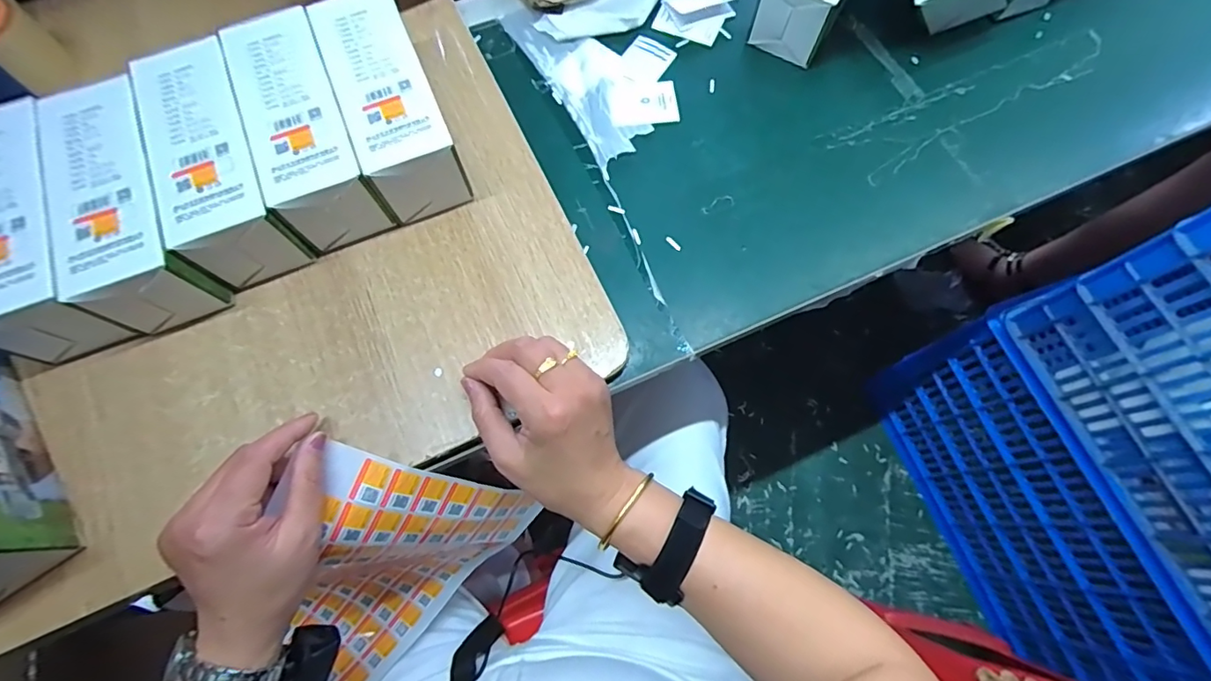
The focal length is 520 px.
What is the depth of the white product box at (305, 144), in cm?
41.6
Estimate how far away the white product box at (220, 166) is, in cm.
39.8
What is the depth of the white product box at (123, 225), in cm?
37.9
